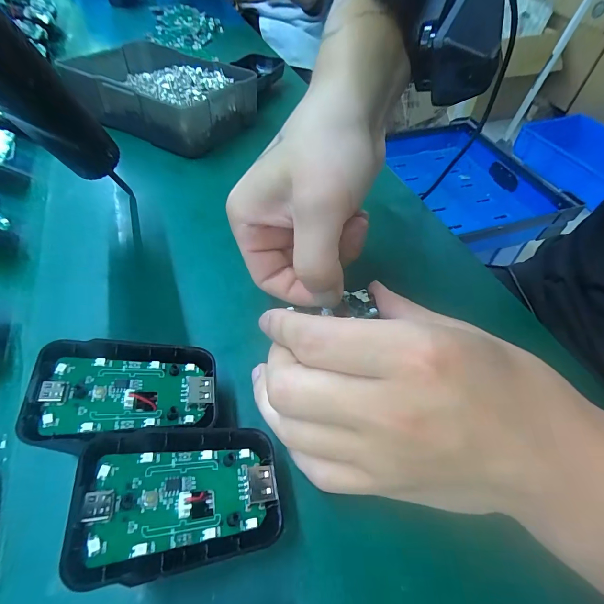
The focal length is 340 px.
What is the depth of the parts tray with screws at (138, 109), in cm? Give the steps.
Endpoints: (54, 65), (253, 123)
Physical span: about 21.3 cm
Apparent span = sqrt((253 - 54)^2 + (123 - 65)^2) = 207 px
Depth = focal length * physical span / apparent span = 340 * 21.3 / 207 = 35.0 cm
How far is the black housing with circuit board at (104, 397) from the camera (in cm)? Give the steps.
Endpoints: (22, 401), (215, 396)
Physical span: about 8.2 cm
Apparent span = sqrt((215 - 22)^2 + (401 - 396)^2) = 193 px
Depth = focal length * physical span / apparent span = 340 * 8.2 / 193 = 14.4 cm
